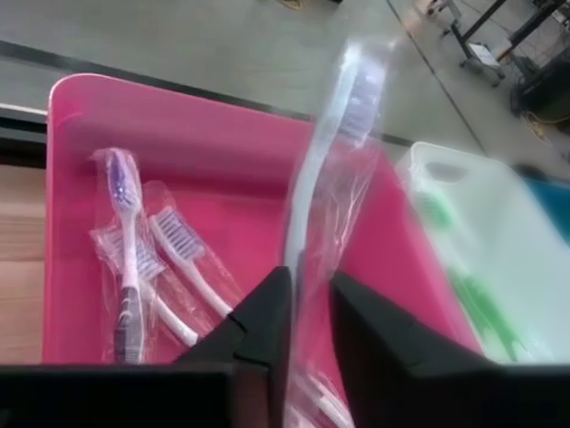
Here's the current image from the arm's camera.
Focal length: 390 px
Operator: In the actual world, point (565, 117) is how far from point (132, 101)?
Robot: approximately 4873 mm
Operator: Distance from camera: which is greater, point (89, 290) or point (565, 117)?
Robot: point (565, 117)
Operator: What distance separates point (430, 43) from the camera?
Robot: approximately 3593 mm
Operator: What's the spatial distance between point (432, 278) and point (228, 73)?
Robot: approximately 1767 mm
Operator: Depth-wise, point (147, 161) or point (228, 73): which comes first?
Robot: point (147, 161)
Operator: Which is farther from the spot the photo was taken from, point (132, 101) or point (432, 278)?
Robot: point (432, 278)
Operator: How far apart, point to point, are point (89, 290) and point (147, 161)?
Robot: approximately 71 mm
